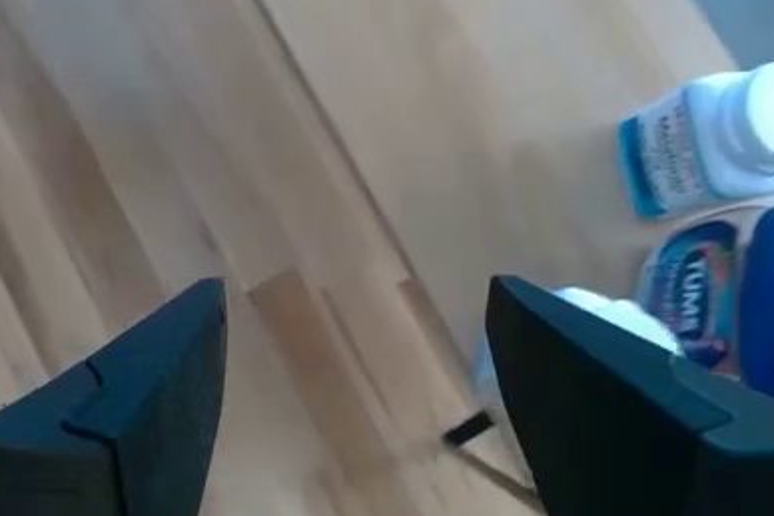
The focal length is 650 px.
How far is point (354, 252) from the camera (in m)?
0.442
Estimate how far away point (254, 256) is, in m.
0.434
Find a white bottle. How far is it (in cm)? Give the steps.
Location: (725, 142)
Edge pixels: (723, 74), (748, 197)
Size in pixels = sqrt((748 - 723)^2 + (197 - 74)^2) = 126 px
Real size ≈ 4.7 cm
Depth = focal length * real size / size in pixels = 650 * 4.7 / 126 = 24.2 cm
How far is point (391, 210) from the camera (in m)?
0.291
